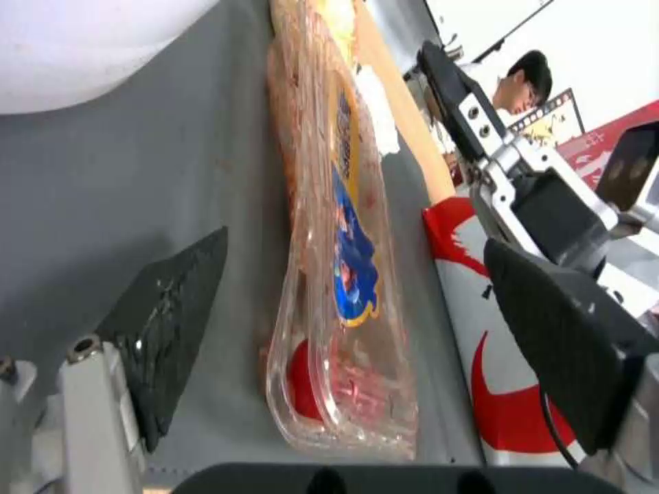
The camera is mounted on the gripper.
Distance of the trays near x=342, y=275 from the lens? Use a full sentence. Looking through the camera, the trays near x=342, y=275 are about 14.4 centimetres away.
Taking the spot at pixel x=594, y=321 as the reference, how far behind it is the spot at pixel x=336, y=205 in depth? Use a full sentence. Along the optical axis, the spot at pixel x=336, y=205 is offset behind the spot at pixel x=594, y=321 by 7.5 centimetres.
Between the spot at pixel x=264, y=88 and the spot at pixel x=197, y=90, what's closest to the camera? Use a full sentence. Checking the spot at pixel x=264, y=88 against the spot at pixel x=197, y=90, the one with less depth is the spot at pixel x=197, y=90.
